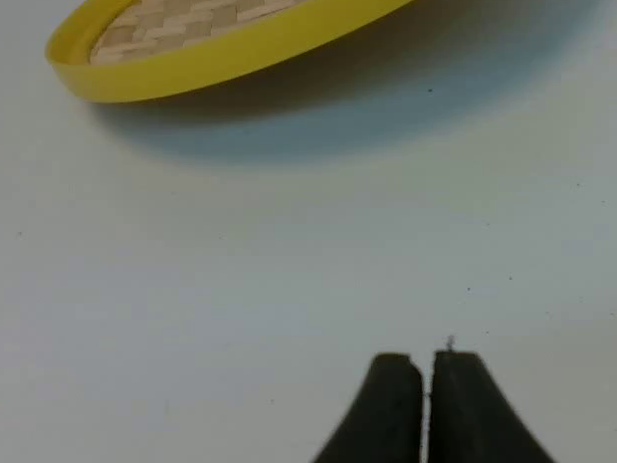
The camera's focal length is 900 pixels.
<question>Depth check: which is nearer the camera, point (472, 292) or point (282, 142)?
(A) point (472, 292) (B) point (282, 142)</question>
<answer>A</answer>
<question>Note to self: check how much farther point (608, 48) is from the camera than point (231, 73).
(A) 88 mm (B) 226 mm (C) 141 mm (D) 55 mm</question>
<answer>D</answer>
<question>Point (191, 172) is less than 200 mm from camera, true?
(A) No (B) Yes</question>
<answer>A</answer>
<question>is the camera less than 590 mm away from point (286, 51)
(A) Yes (B) No</question>
<answer>A</answer>
